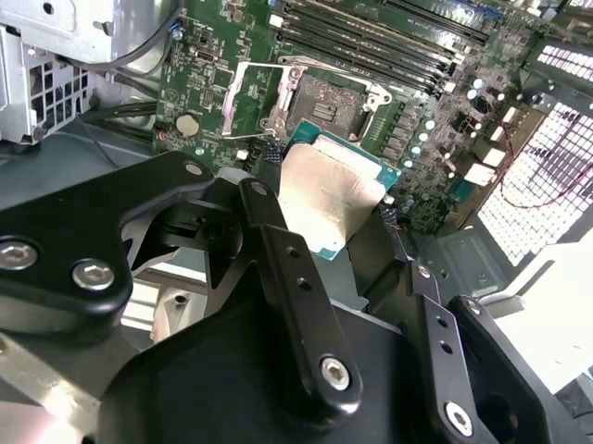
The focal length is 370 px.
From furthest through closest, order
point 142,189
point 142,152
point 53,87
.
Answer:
1. point 142,152
2. point 53,87
3. point 142,189

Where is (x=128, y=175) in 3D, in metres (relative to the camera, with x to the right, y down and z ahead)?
(-0.041, -0.011, 0.089)

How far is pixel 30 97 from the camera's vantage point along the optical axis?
248 millimetres

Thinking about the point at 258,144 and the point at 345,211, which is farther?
the point at 258,144

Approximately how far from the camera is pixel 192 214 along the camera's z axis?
10.2 cm

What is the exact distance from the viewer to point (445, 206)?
36.9 centimetres

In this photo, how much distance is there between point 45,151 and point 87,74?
7.6cm

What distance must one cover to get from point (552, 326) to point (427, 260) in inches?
4.27

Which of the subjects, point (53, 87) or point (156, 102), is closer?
point (53, 87)

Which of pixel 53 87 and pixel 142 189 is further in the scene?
pixel 53 87

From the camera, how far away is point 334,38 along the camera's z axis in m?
0.291

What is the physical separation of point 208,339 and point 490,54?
1.089 feet

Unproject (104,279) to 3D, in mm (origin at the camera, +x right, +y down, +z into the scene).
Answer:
(-33, 10, 63)

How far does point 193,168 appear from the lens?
10.4 centimetres

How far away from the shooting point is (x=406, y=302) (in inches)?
4.14

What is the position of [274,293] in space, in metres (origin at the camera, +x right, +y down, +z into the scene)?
(-0.004, 0.015, 0.074)

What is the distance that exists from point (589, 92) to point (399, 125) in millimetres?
136

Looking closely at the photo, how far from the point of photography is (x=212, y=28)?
0.956 ft

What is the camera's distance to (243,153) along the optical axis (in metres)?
0.332

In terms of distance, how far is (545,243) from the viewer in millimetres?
256

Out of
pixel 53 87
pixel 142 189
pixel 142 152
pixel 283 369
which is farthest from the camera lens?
pixel 142 152

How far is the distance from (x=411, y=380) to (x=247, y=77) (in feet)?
0.949

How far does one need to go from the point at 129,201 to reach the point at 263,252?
32mm
